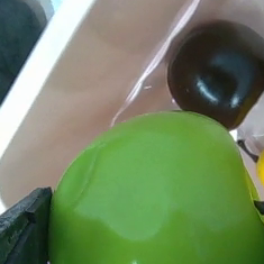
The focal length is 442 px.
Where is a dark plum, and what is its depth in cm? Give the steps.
Location: (221, 72)
Edge pixels: (178, 47), (261, 95)
Apparent size = sqrt((261 - 178)^2 + (95 - 47)^2) = 96 px
Actual size ≈ 5.5 cm
Depth = focal length * actual size / apparent size = 442 * 5.5 / 96 = 25.3 cm
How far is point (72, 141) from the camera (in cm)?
24.5
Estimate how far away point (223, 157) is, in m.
0.129
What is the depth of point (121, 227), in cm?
11.6
